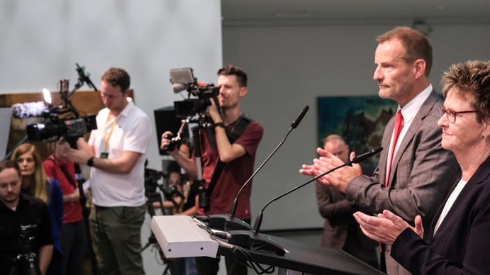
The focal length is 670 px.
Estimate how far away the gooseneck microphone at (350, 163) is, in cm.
196.0
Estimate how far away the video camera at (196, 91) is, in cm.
390.2
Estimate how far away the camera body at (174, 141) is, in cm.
388.1
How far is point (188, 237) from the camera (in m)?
1.610
